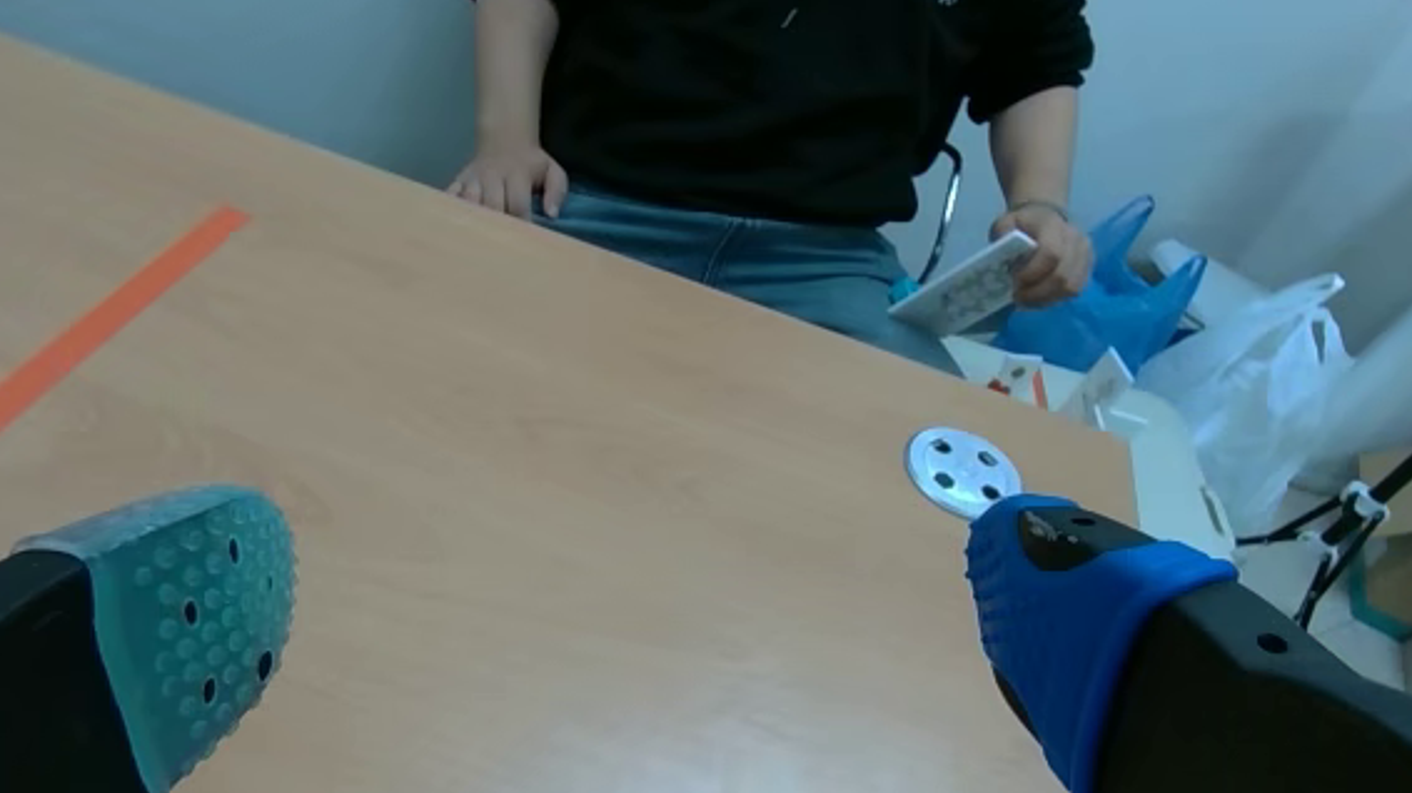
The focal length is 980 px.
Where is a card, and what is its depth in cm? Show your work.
Pixel: (971, 293)
Endpoints: (918, 326), (1032, 254)
Span in the image = sqrt((1032 - 918)**2 + (326 - 254)**2) = 135 px
Real span ~ 12.4 cm
Depth = focal length * real span / span in the image = 980 * 12.4 / 135 = 90.0 cm
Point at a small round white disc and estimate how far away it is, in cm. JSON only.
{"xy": [961, 472], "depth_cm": 58.3}
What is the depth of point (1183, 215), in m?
2.023
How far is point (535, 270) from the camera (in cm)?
61.2
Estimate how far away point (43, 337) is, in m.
0.474
